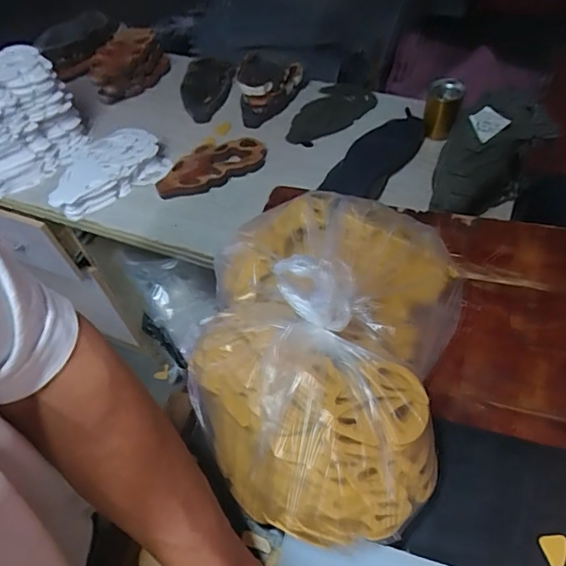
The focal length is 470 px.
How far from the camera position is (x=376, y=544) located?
401mm

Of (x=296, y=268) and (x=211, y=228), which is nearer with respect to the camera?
(x=296, y=268)

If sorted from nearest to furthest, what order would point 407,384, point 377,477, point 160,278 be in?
point 377,477, point 407,384, point 160,278

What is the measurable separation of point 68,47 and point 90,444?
1.248 meters

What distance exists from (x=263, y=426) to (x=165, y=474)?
0.107 metres

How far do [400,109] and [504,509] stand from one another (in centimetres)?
84.7

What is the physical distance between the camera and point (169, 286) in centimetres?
122.6

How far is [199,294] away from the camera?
1.225 m

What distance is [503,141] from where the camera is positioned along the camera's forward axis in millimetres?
730

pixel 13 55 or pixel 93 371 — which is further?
pixel 13 55

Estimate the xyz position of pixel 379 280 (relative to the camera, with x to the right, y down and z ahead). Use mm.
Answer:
(113, -1, 543)

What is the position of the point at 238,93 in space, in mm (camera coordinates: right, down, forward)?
(-96, -413, 1088)

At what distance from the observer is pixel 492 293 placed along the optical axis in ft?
1.903

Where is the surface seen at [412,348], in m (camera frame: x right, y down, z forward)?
(0.146, 0.074, 0.514)

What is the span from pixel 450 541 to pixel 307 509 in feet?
0.491

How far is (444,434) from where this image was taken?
480 mm

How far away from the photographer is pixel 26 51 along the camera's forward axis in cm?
95.2

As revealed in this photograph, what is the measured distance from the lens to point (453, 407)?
0.498m

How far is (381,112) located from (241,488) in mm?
871

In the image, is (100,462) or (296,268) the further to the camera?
(296,268)

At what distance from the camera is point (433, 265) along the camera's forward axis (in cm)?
54.3

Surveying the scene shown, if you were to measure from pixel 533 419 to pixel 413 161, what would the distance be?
2.057 feet

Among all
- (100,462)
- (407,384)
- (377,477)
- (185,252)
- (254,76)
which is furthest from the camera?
(254,76)
